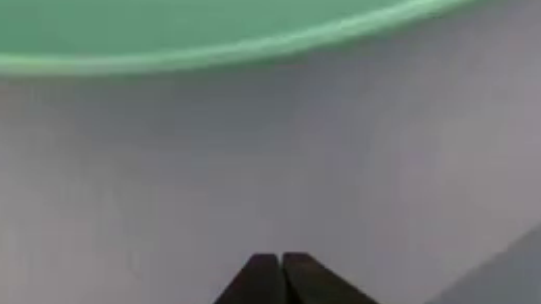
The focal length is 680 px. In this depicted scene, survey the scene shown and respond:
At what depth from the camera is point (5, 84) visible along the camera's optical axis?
0.381 feet

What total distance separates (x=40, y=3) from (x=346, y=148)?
0.185ft

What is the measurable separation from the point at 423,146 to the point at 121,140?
0.05m

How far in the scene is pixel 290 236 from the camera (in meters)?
0.12

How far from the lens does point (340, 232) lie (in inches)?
4.75

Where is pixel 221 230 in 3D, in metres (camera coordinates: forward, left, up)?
(0.119, 0.009, -0.014)

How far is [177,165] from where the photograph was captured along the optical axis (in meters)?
0.12

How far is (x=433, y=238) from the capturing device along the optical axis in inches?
4.78

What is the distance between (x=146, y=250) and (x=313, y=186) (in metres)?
0.03

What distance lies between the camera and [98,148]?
4.61 inches

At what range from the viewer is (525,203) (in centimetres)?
12.2

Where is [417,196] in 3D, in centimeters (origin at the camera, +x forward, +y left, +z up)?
(12.1, -2.5, -0.8)

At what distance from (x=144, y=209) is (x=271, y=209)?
22 mm

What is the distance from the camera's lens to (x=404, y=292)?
0.399ft

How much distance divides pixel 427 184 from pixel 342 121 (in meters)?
0.02

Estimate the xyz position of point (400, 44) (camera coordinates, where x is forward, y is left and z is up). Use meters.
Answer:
(0.119, -0.022, 0.018)

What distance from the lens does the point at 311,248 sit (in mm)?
121
